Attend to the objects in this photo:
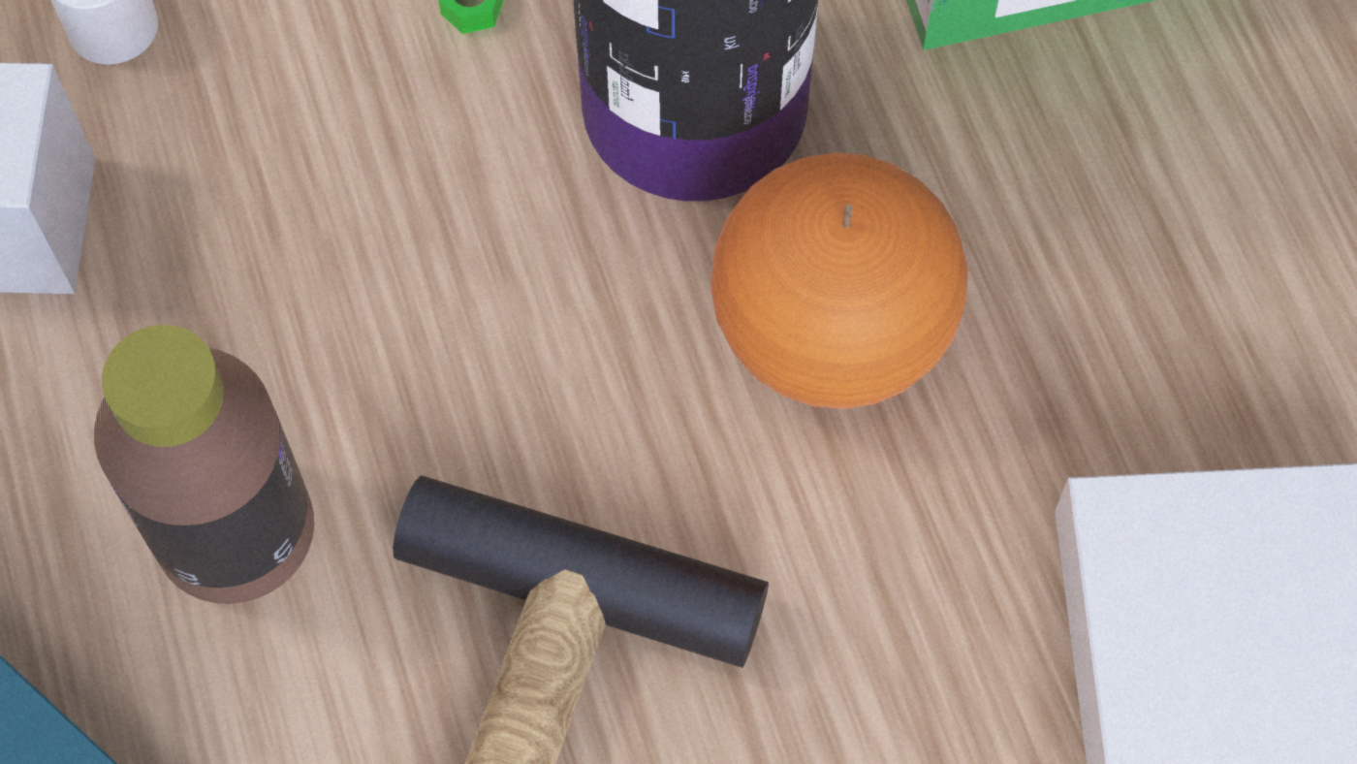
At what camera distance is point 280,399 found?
2.420ft

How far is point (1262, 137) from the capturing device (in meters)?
0.78

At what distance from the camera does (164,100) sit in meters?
0.78

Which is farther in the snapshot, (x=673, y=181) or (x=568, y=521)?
(x=673, y=181)

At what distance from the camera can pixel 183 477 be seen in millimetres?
631

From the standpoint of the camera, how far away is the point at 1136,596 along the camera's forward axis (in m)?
0.68

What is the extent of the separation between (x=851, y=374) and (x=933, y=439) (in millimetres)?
56

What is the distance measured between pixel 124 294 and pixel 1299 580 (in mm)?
378

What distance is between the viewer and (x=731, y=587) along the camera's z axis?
0.69m

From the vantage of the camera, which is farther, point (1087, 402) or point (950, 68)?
point (950, 68)

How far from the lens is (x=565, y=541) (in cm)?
69.0

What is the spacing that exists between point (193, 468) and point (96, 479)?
109 millimetres

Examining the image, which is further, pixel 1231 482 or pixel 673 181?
pixel 673 181

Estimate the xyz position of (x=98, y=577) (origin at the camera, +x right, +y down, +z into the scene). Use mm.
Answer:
(-178, 60, 713)

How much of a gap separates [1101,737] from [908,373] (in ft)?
0.39

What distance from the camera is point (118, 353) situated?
0.62 metres

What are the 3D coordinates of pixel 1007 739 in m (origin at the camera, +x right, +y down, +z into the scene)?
(0.098, 0.106, 0.692)

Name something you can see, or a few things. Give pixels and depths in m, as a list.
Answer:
- hammer [567,604]: 0.683 m
